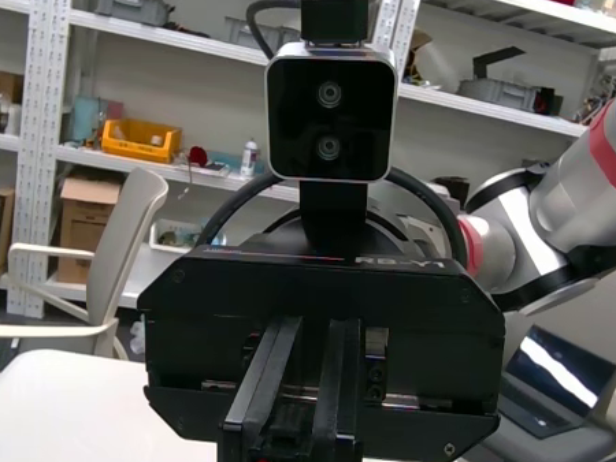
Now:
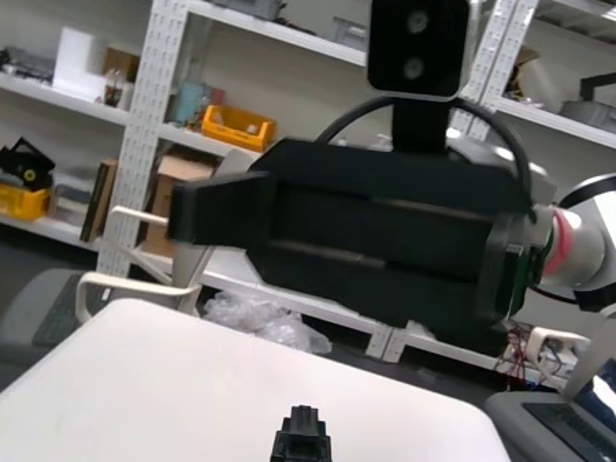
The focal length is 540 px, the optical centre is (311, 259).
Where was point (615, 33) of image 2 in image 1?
[498, 11]
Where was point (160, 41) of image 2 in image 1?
[44, 58]
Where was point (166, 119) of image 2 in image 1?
[62, 140]
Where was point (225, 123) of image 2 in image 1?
[126, 138]
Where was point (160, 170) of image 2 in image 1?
[63, 193]
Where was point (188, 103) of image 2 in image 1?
[83, 120]
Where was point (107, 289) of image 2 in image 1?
[15, 339]
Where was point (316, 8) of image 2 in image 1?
[207, 9]
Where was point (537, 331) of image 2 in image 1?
hidden
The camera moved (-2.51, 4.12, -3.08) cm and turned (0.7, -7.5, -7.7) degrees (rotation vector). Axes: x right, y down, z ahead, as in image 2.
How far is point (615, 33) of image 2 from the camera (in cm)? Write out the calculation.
In image 1: (498, 11)
Lens distortion: small
With the camera's turn undone = (498, 11) rotated by (-0.7, 7.5, 7.7) degrees = (614, 38)
Disparity in y = 38 - 33 = 5 px, too small to triangulate
Depth by eye ~ 255.5 cm
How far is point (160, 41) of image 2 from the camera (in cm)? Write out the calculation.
In image 1: (44, 58)
Lens distortion: small
With the camera's turn undone = (44, 58) rotated by (-0.7, 7.5, 7.7) degrees = (155, 48)
Disparity in y = 48 - 41 = 7 px, too small to triangulate
Depth by eye ~ 241.1 cm
